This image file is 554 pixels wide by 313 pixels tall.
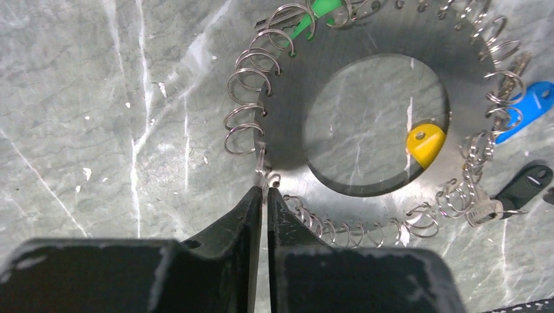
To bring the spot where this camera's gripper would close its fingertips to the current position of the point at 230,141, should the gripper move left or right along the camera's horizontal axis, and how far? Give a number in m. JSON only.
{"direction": "left", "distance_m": 0.020}

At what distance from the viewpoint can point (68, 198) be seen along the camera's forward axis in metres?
0.167

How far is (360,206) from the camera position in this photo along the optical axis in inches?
7.37

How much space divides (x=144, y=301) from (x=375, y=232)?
7.60 inches

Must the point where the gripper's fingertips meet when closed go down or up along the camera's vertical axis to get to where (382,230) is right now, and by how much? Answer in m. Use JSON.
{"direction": "down", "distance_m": 0.034}

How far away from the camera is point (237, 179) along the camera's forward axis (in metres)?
0.174

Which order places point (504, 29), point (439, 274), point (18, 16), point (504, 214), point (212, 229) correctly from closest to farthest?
point (439, 274)
point (212, 229)
point (18, 16)
point (504, 29)
point (504, 214)

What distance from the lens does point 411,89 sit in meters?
0.161

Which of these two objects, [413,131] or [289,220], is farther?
[413,131]

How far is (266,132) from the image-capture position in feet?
0.521

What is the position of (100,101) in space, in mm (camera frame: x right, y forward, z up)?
(-91, 146, 30)

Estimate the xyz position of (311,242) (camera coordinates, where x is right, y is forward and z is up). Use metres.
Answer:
(0.010, 0.077, -0.023)

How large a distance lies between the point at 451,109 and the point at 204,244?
0.531 feet

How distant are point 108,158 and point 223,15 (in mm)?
101

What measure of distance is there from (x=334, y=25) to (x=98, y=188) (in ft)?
0.525

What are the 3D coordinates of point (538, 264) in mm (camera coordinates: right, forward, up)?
(224, 239, -91)

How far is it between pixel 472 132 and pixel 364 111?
0.070 metres

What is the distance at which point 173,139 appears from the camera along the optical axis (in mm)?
158

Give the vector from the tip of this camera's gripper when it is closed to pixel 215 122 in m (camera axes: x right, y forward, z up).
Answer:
(-0.028, 0.008, 0.038)

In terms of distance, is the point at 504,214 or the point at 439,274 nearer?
the point at 439,274

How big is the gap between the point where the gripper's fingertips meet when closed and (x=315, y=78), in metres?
0.066

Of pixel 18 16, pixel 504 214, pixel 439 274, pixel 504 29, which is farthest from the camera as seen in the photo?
pixel 504 214

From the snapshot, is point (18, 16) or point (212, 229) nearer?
point (212, 229)

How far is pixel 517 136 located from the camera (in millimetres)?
183

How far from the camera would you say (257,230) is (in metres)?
0.111

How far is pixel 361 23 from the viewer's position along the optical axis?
0.139 m

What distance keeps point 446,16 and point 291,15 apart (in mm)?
79
